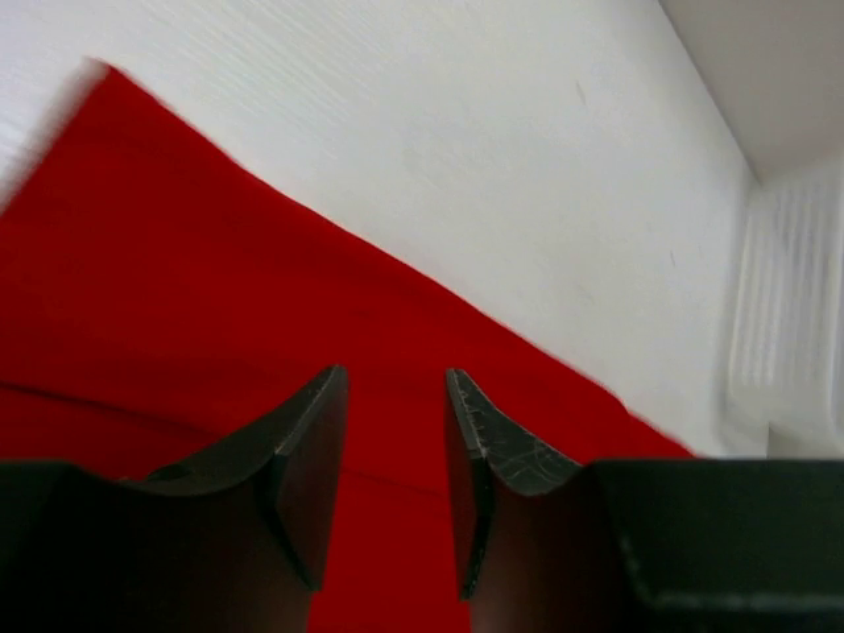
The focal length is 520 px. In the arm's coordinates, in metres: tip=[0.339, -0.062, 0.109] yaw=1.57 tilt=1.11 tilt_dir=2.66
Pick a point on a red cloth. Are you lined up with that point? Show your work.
Red cloth: pixel (174, 296)
Where the gripper would land if lowered vertically: (253, 367)
Error right in the image ≈ -0.032 m
Error up in the image ≈ 0.028 m
Image right, in the arm's axes = (cos(yaw), sin(yaw)) = (cos(1.57), sin(1.57)) = (0.001, 1.000)
Image up, in the arm's axes = (-sin(yaw), cos(yaw)) = (-1.000, 0.001)
Move = error right * image right + error up * image up = -0.032 * (0.001, 1.000) + 0.028 * (-1.000, 0.001) = (-0.028, -0.032) m
Goal = tip + move = (0.339, -0.062) + (-0.028, -0.032) = (0.311, -0.094) m
Distance to move = sqrt((-0.028)^2 + (-0.032)^2) = 0.043 m
Lined up (within 0.02 m)? 0.043 >= 0.02, so no
